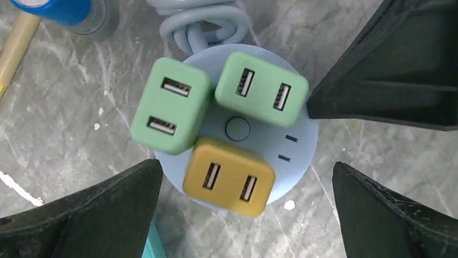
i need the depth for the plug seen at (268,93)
Its depth is about 14.4 centimetres.
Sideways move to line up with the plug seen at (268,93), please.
I'd say 0.3 centimetres to the right.
